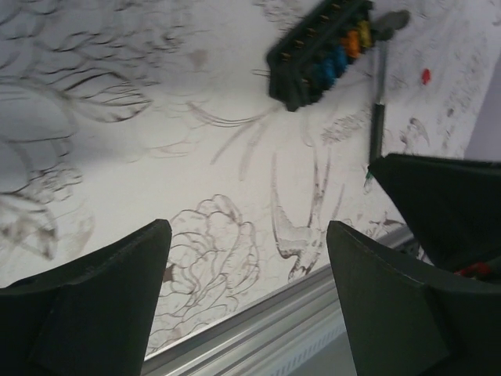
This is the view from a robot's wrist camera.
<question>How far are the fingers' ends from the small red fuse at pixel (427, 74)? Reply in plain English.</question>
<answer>From the end effector fingertips to the small red fuse at pixel (427, 74) it is 39 centimetres.</answer>
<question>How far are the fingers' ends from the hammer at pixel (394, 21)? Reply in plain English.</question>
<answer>From the end effector fingertips to the hammer at pixel (394, 21) it is 27 centimetres.</answer>
